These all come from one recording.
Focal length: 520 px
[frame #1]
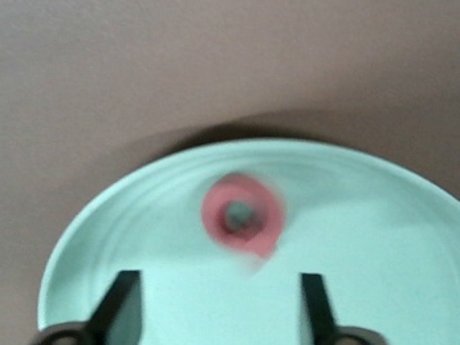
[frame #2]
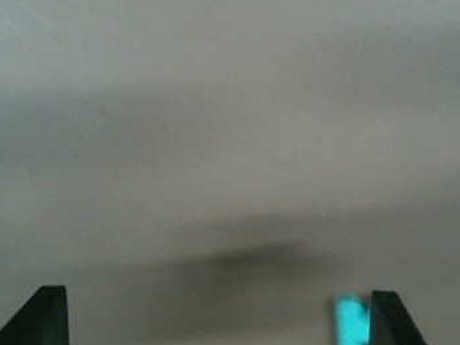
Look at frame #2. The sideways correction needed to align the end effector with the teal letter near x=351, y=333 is 51 mm right.
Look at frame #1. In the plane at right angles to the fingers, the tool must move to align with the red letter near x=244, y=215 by 7 mm right and 20 mm up.
